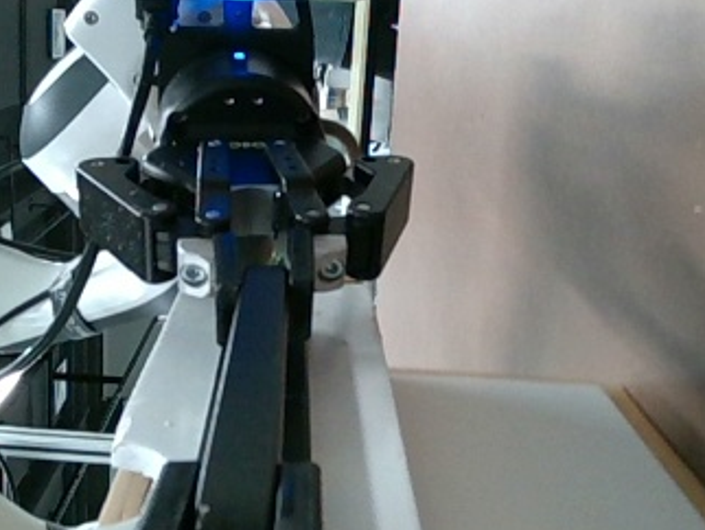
1. How far is the spot at pixel (677, 33) from where the picture was taken?
~35.5 cm.
2. From where this photo was taken, how far away is the spot at pixel (539, 252)?
~54.2 cm.
3. How much depth separates the spot at pixel (296, 29) from the spot at pixel (616, 5)?
~7.1 cm.
